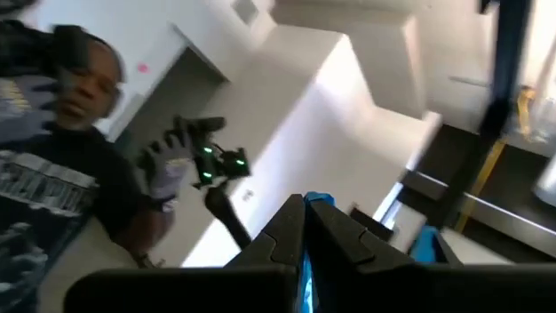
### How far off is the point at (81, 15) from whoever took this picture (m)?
2.145 meters

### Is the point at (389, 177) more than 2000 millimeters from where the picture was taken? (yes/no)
yes

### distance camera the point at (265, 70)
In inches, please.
117.9 inches

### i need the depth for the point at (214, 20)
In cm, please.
277.9 centimeters

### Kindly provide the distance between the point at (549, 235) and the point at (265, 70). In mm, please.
2963 millimeters

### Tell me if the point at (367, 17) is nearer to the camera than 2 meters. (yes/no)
no

